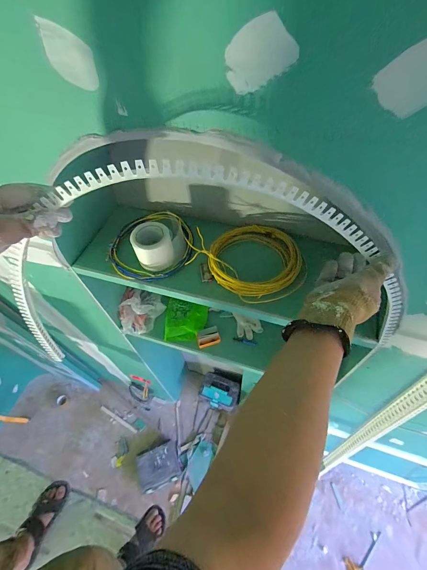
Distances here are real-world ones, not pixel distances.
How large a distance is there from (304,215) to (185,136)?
0.529 metres

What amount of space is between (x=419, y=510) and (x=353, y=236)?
8.531ft

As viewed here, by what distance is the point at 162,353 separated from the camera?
2319 millimetres

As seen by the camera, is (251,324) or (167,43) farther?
(251,324)

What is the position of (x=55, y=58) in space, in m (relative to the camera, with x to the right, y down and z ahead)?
(-0.210, -0.301, 0.360)

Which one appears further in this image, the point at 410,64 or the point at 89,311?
the point at 89,311

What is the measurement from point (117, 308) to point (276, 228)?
0.733 metres

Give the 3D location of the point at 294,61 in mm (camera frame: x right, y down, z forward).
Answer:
(86, -238, 289)

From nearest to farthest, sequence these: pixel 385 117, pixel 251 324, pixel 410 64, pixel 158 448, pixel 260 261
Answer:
pixel 410 64 → pixel 385 117 → pixel 260 261 → pixel 251 324 → pixel 158 448

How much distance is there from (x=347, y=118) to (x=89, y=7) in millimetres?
313

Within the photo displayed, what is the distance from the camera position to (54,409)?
2.383m

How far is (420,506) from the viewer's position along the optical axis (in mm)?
1942

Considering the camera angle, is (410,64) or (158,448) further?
(158,448)

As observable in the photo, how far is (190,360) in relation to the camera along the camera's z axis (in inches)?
92.46

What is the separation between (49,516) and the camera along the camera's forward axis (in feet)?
3.330

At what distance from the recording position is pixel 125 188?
3.074ft

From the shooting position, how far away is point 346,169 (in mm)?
354

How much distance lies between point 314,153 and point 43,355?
2197 millimetres

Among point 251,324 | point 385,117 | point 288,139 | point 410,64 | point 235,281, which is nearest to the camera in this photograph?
point 410,64

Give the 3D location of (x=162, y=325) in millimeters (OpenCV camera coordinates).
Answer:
(-225, 178, 1194)

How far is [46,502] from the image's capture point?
1.035 metres

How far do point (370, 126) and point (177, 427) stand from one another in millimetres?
2464

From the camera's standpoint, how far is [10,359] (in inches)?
88.07
